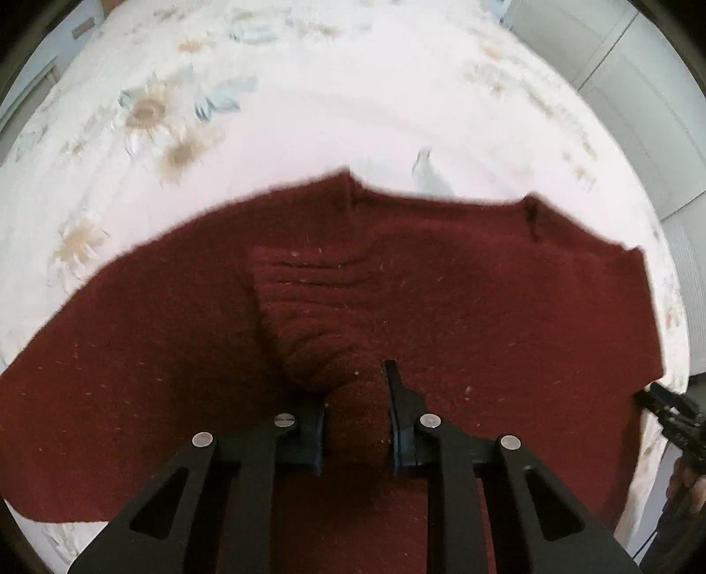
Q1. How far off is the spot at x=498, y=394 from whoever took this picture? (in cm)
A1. 12.0

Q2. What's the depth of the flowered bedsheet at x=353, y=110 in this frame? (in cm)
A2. 15.8

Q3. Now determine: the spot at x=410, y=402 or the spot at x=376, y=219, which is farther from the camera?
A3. spot at x=376, y=219

